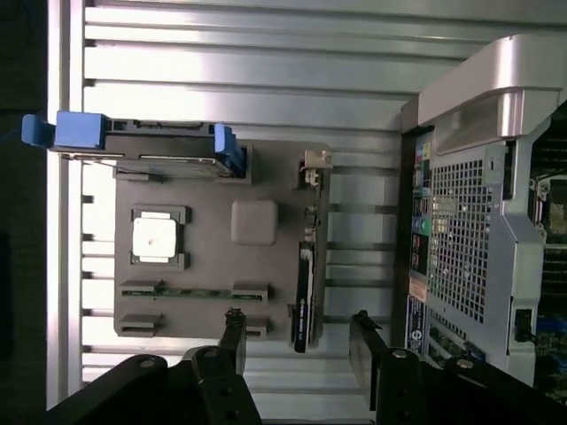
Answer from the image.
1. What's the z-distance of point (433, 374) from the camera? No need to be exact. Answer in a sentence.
The camera is separated from point (433, 374) by 10cm.
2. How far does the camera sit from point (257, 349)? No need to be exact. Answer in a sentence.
Relative to the camera, point (257, 349) sits at a depth of 37cm.
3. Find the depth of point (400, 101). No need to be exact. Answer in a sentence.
The range from the camera to point (400, 101) is 36cm.
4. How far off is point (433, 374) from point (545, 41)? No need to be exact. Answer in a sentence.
Going straight from point (545, 41) to point (433, 374) covers 20cm.
